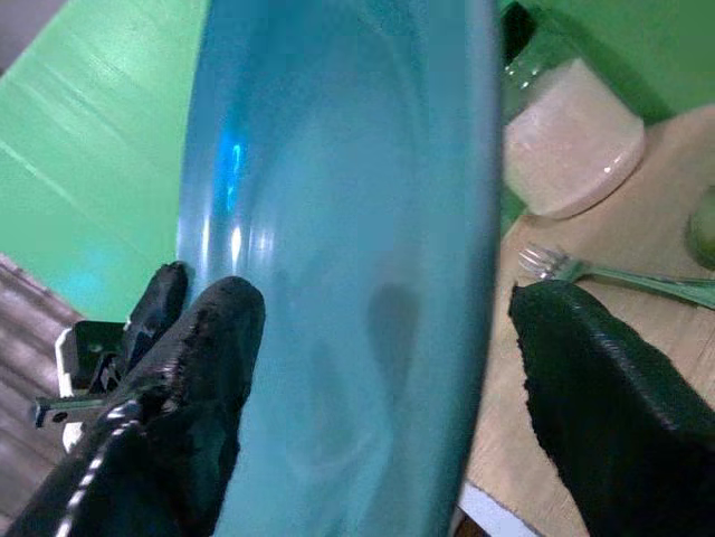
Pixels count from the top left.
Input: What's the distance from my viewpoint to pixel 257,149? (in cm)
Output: I'd say 20.5 centimetres.
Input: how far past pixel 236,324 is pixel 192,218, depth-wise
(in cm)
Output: By about 15.0 centimetres.
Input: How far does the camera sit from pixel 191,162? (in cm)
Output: Roughly 22.6 centimetres.
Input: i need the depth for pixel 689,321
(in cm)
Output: It's roughly 22.7 centimetres from the lens.
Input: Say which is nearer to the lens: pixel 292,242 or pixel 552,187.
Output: Pixel 292,242.
